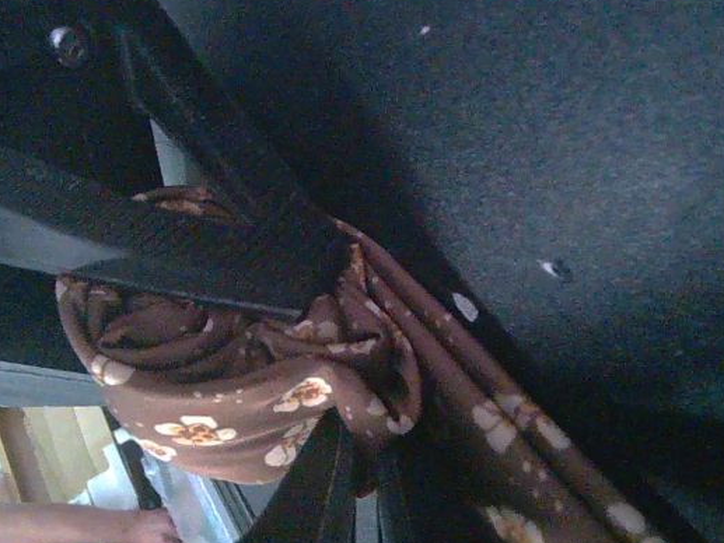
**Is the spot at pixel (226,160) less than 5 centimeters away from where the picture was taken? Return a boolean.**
False

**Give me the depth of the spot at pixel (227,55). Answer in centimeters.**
11 centimeters

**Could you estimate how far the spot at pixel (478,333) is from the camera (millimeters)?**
78 millimeters

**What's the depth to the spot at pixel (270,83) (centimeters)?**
10 centimeters

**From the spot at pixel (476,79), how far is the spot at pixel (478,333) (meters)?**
0.03 meters

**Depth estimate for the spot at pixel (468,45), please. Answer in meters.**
0.06 meters

